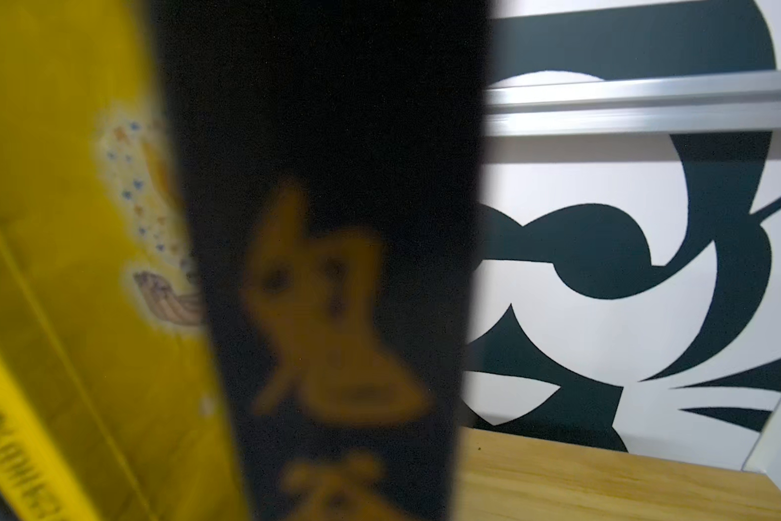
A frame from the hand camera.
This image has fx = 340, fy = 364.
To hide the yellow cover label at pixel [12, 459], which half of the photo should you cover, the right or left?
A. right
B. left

B

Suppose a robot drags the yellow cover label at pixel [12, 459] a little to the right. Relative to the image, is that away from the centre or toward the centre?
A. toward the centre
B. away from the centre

A

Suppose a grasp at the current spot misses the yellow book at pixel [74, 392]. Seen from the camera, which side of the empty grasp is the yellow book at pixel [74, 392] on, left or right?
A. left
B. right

A

